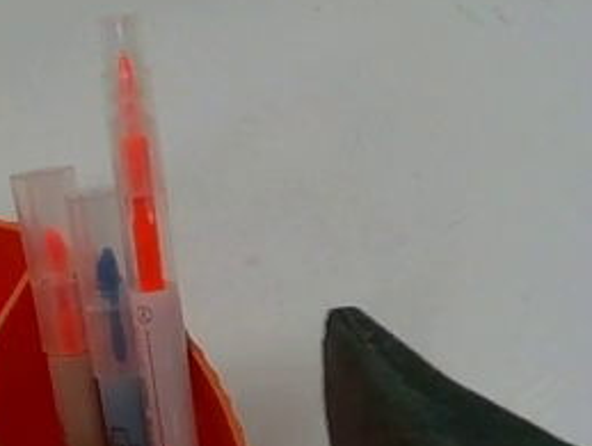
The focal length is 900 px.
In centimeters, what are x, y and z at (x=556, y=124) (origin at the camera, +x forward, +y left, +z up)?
(34.0, -9.4, 3.6)

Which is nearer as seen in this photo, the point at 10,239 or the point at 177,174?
the point at 10,239

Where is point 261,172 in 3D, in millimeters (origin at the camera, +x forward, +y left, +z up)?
(320, 13, 18)

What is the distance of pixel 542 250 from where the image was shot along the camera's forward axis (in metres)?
0.310

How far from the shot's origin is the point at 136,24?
1.164 ft

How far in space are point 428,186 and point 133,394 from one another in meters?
0.172

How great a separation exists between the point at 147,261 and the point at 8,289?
4.4 centimetres

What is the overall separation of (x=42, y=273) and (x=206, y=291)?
4.70 inches

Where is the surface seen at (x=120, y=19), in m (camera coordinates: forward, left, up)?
(0.355, 0.071, 0.082)

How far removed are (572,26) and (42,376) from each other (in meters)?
0.268

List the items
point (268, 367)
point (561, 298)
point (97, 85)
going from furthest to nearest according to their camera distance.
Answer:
point (97, 85), point (561, 298), point (268, 367)

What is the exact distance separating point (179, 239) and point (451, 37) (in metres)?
0.139

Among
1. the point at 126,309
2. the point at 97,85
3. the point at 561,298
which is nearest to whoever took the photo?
the point at 126,309

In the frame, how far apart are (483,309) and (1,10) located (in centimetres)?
22.2

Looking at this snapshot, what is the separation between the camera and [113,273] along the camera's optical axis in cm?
17.4

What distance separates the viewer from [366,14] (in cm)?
36.5

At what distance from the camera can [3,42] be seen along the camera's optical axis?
1.136ft

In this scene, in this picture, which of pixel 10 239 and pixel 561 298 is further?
pixel 561 298

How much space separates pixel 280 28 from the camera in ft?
1.175

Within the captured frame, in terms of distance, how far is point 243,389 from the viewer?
0.903 feet

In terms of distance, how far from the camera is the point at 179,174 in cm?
31.7

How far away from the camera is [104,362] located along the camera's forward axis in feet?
0.578
